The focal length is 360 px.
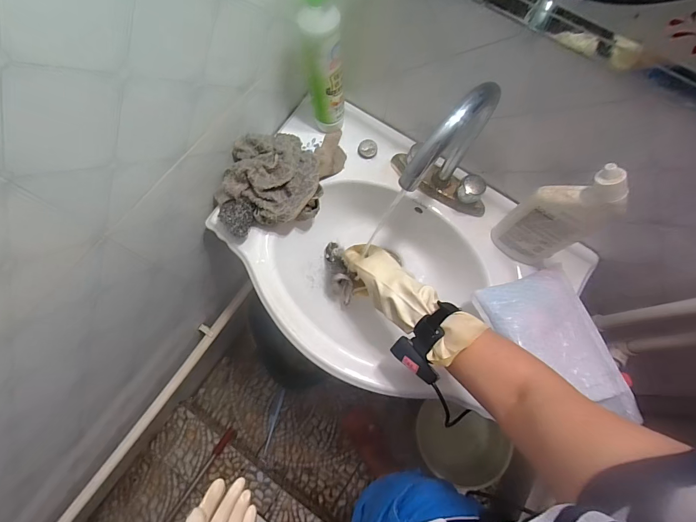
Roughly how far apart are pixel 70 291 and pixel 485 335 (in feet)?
1.749

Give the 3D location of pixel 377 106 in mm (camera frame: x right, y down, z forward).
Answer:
(53, -279, 642)

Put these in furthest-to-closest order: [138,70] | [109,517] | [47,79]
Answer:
[109,517] → [138,70] → [47,79]

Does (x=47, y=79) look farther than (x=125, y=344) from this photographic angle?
No

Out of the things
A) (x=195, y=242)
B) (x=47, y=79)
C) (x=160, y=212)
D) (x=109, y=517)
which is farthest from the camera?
(x=109, y=517)

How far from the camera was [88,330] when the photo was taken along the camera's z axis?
56.3 centimetres

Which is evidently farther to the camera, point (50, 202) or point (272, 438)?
point (272, 438)

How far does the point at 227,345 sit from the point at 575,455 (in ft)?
3.748

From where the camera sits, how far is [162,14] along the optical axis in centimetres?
35.7

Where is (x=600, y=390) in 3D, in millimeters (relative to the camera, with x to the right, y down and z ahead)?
(357, 184, 504)

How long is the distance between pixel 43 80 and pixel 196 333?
2.332 ft

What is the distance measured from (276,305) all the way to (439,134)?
357 mm

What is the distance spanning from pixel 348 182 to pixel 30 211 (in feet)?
1.441

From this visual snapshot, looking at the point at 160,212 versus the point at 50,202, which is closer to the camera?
the point at 50,202

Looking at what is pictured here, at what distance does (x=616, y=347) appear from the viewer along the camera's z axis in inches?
28.47

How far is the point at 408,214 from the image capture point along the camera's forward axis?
0.698 meters

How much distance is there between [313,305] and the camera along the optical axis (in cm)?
61.6

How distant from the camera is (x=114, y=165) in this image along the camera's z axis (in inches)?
16.29

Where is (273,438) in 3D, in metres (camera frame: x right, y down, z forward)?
(-0.249, 0.591, 1.181)

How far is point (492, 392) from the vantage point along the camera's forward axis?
0.377 meters

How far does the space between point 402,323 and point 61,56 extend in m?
0.452

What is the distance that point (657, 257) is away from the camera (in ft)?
1.857

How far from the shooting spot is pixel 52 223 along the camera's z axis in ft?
1.281
